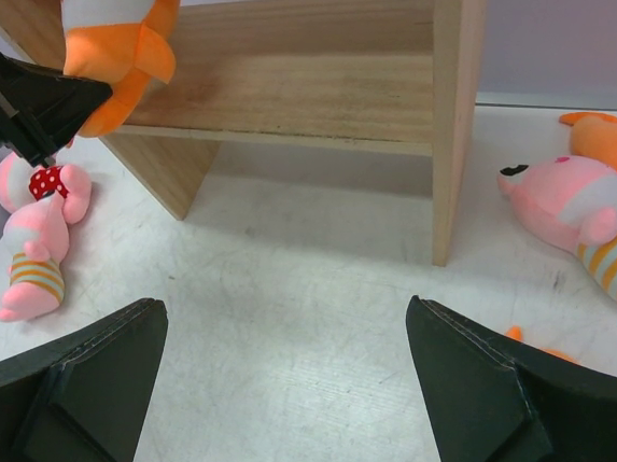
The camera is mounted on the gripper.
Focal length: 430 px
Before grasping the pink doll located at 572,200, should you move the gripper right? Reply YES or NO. YES
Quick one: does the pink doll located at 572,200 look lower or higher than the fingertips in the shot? The pink doll located at 572,200 is higher in the shot.
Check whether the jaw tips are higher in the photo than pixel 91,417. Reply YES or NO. YES.
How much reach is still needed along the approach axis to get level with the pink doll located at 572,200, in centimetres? 21.6 cm or so.
